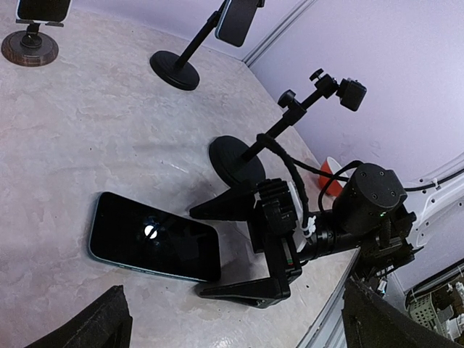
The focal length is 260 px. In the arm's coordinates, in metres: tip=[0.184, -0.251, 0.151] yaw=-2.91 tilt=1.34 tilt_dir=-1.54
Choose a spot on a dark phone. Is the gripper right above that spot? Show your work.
Dark phone: at (51, 14)
Spot straight below the gripper: (124, 334)
Gap right in the picture ≈ -0.236 m
Gap up in the picture ≈ 0.266 m
Picture right, in the arm's axes = (cos(yaw), sin(yaw)) = (cos(-2.91), sin(-2.91)) = (-0.973, -0.230)
Picture up, in the arm's axes = (-sin(yaw), cos(yaw)) = (0.230, -0.973)
Move = gap right * picture right + gap up * picture up = -0.236 * (-0.973, -0.230) + 0.266 * (0.230, -0.973) = (0.291, -0.205) m
New position = tip + move = (0.184, -0.251) + (0.291, -0.205) = (0.475, -0.456) m
Length of the move = sqrt(0.291^2 + (-0.205)^2) = 0.356 m
Lined up (within 0.02 m)? 0.356 >= 0.02, so no
